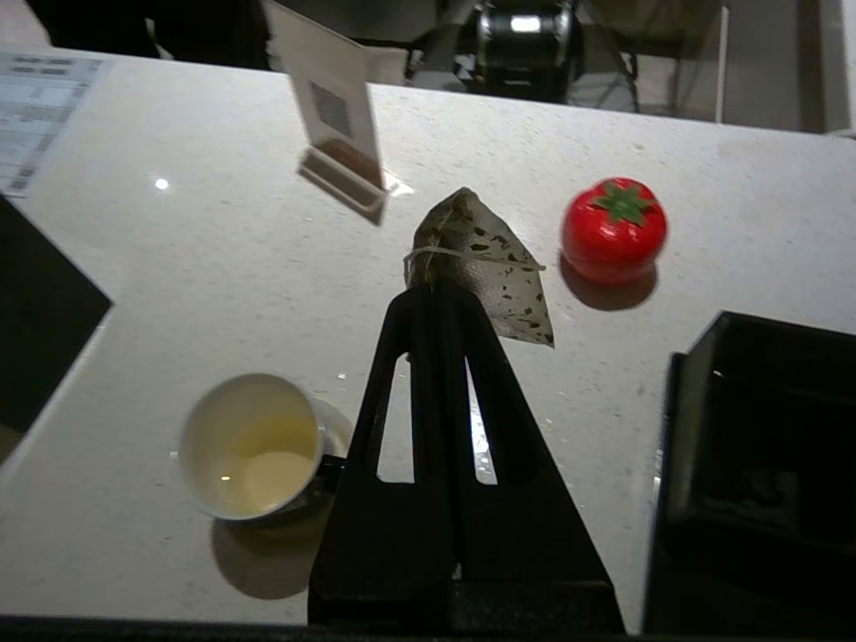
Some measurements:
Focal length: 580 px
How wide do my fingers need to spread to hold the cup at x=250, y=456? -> 84 mm
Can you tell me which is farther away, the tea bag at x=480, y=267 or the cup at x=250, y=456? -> The cup
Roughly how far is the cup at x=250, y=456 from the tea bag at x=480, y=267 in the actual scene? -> 270 mm
